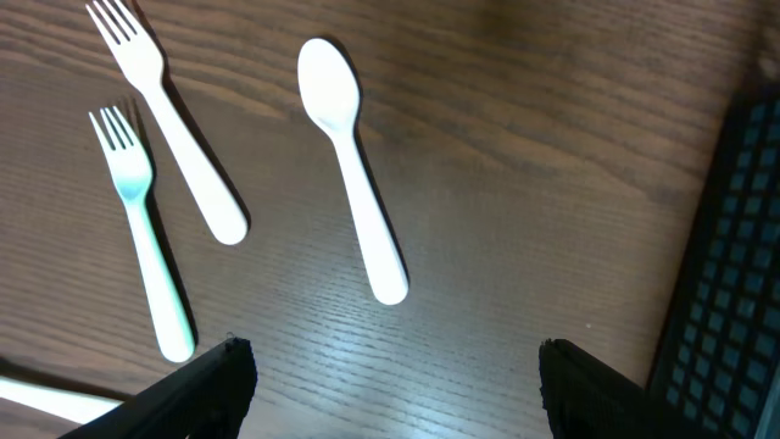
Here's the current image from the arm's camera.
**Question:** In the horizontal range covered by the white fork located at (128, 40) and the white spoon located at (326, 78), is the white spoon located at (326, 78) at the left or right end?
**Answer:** right

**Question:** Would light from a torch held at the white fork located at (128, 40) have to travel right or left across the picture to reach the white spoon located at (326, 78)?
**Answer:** right

